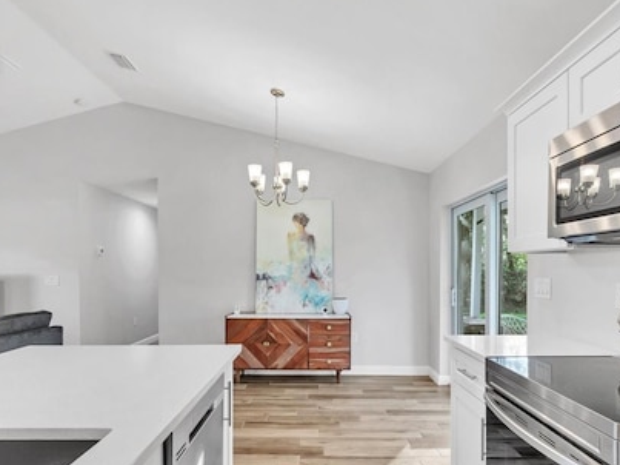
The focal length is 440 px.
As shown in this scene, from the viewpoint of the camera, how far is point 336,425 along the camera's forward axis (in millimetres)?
3428

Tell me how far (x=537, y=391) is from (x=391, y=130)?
3.07m

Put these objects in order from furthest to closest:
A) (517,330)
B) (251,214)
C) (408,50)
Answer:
(251,214) > (517,330) > (408,50)

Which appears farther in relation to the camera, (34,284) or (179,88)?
(34,284)

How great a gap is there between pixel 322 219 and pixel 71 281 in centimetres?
315

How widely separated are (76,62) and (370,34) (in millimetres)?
3188

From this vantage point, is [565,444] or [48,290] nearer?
[565,444]

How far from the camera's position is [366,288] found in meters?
5.17

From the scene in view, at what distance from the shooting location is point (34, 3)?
339 cm

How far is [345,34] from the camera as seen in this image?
2665 millimetres

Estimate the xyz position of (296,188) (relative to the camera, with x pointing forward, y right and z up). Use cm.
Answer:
(523, -17, 50)

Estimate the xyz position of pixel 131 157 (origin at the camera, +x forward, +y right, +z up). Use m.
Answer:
(5.42, -2.17, 0.89)

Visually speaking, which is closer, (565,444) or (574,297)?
(565,444)

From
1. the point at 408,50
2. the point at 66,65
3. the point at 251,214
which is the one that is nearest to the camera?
the point at 408,50

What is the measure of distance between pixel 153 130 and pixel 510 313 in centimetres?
439

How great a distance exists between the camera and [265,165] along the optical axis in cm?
526

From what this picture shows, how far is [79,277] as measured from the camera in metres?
5.38

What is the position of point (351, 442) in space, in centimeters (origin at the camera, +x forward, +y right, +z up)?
(309, 30, -151)

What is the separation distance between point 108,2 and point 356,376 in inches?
165

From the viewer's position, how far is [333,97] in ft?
12.1

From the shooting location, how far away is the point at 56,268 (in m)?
5.37

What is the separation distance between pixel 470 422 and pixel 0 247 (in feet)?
18.7

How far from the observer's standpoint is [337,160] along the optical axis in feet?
17.3
